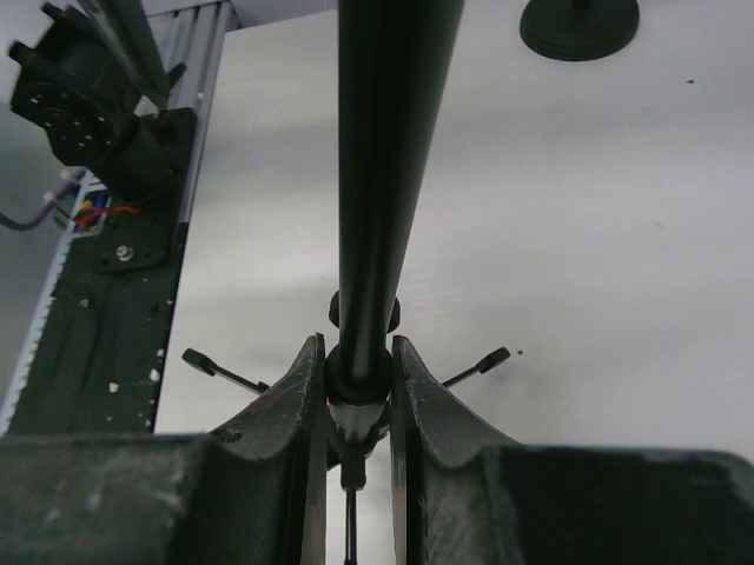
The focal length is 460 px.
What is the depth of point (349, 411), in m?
0.125
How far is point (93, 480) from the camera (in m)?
0.032
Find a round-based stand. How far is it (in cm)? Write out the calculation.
Location: (567, 30)
Opposite edges: (520, 30), (635, 30)
Size in the image = 635 - 520 = 115 px
Real size ~ 10.4 cm
Distance from the camera = focal length * real size / size in the image = 460 * 10.4 / 115 = 41.6 cm
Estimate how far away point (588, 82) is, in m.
0.417
